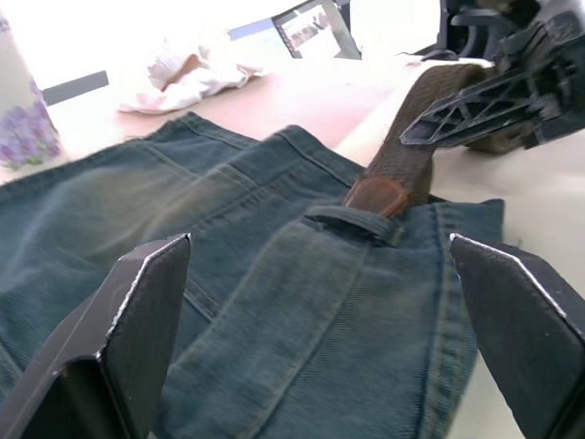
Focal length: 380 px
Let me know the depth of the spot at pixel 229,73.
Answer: About 53 centimetres.
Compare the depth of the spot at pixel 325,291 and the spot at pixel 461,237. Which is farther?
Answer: It's the spot at pixel 325,291.
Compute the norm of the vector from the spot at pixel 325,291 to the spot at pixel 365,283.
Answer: Estimated: 2 centimetres.
